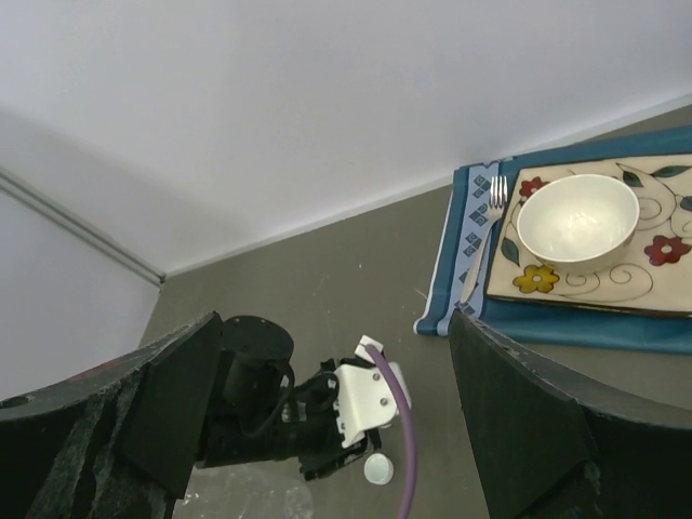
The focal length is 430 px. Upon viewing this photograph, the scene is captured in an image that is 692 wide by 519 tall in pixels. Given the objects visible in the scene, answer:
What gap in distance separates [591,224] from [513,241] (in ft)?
0.31

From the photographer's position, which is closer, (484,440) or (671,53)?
(484,440)

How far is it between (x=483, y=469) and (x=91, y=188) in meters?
0.94

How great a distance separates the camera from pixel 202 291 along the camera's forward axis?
90.4 centimetres

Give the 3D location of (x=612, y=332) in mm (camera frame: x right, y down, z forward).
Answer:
(270, 70, 424)

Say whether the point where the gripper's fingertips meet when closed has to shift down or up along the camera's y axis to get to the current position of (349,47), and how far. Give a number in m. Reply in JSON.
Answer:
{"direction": "up", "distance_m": 0.309}

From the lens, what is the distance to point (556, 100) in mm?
587

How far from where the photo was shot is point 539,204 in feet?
1.60

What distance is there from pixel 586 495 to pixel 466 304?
19.19 inches

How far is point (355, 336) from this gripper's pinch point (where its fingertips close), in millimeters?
473

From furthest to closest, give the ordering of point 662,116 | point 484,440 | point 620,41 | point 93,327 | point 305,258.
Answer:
point 93,327
point 305,258
point 662,116
point 620,41
point 484,440

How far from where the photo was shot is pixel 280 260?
81.7 centimetres

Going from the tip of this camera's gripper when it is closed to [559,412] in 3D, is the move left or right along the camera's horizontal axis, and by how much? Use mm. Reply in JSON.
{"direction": "right", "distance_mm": 42}

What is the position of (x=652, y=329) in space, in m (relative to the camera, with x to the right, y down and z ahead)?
(0.298, 0.064, 0.408)

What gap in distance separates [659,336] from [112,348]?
100.5cm

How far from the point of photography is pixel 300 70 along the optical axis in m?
0.60

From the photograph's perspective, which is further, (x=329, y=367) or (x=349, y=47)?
(x=349, y=47)

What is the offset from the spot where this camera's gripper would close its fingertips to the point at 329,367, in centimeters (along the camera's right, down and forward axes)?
(-1.1, 7.4, 23.4)

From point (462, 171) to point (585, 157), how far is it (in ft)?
0.58

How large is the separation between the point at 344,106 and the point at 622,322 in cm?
46.0

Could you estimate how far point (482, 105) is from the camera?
0.61 meters

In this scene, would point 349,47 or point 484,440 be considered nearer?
point 484,440

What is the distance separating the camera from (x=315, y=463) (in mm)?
373

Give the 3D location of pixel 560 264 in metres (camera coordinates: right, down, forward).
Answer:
(0.224, 0.001, 0.439)

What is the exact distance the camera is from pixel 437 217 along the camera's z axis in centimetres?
65.9

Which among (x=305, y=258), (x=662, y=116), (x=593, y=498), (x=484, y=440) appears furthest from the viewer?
(x=305, y=258)

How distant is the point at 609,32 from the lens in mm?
511
